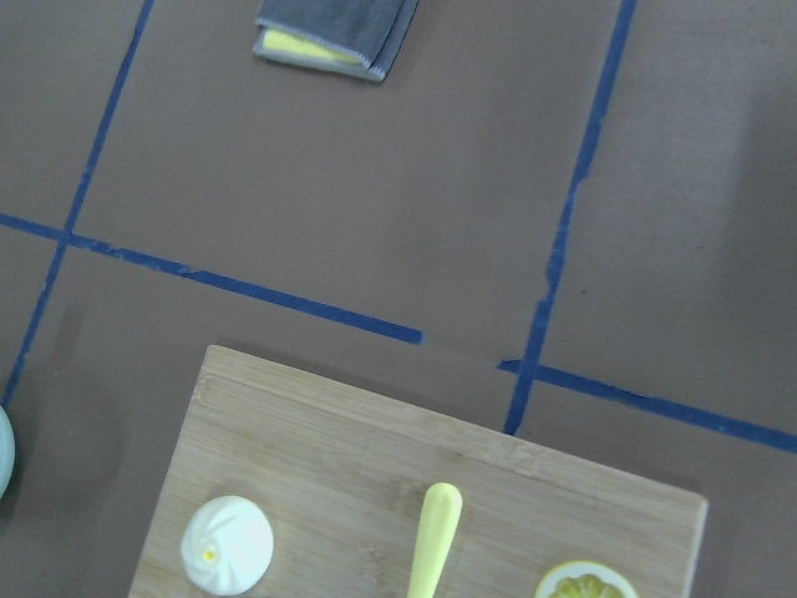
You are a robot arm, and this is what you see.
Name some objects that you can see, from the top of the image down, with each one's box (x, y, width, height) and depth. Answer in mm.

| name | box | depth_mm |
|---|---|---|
| folded gray cloth | [254, 0, 163, 81] | 431 |
| wooden cutting board | [131, 346, 576, 252] | 371 |
| light blue plate | [0, 407, 15, 90] | 432 |
| yellow-green handle utensil | [407, 482, 55, 116] | 342 |

